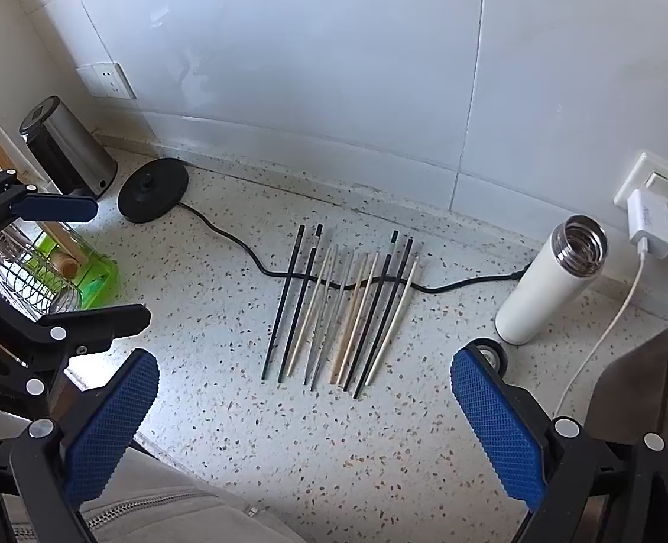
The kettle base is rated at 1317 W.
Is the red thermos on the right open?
The thermos on the right is open, but it's white or cream, not red.

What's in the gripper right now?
Nothing, it's empty

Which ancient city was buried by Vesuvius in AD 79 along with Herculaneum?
Pompeii

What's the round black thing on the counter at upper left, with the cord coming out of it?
An electric kettle base

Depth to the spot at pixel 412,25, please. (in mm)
286

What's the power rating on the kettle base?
1317 W

